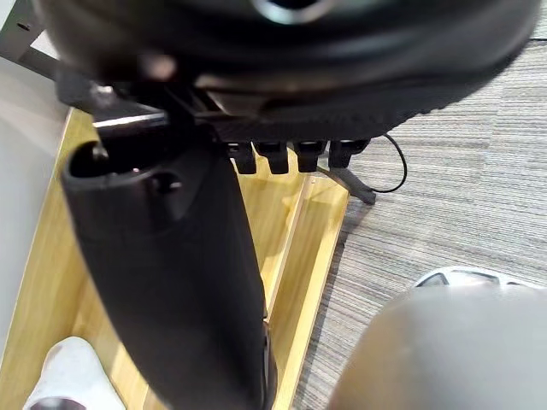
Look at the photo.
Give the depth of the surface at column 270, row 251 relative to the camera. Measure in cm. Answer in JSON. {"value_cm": 39.3}
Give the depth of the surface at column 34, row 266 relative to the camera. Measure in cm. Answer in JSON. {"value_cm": 32.2}
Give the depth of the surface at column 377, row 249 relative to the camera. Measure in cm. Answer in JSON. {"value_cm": 57.0}
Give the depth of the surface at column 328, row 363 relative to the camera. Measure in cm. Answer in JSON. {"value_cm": 58.0}
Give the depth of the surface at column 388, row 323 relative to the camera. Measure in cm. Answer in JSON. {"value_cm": 13.9}
